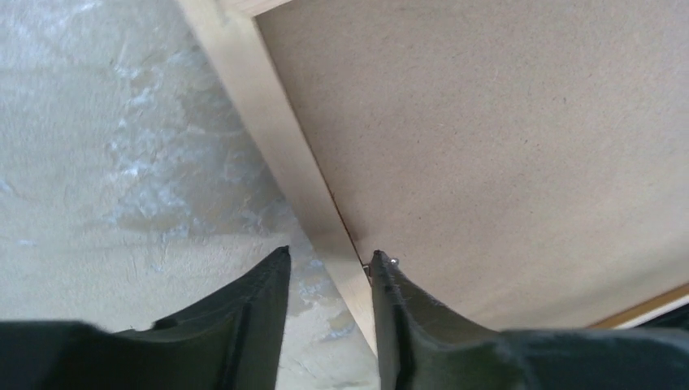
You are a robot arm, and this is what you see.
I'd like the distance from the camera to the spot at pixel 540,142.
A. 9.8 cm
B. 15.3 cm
B. 15.3 cm
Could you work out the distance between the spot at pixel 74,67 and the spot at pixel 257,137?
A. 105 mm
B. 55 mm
B. 55 mm
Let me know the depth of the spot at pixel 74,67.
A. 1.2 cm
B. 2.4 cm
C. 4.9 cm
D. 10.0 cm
D. 10.0 cm
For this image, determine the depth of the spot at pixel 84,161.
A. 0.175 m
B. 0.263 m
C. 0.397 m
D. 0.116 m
D. 0.116 m
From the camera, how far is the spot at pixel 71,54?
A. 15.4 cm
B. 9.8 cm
B. 9.8 cm
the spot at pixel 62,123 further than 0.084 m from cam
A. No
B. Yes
B. Yes
